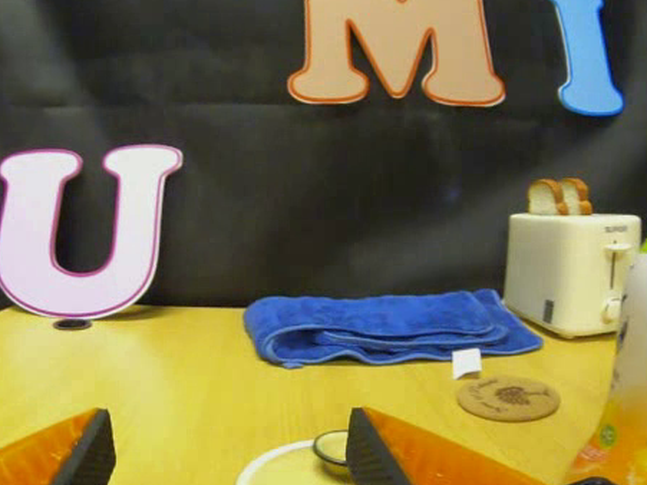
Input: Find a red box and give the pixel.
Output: I don't see any red box in this image.
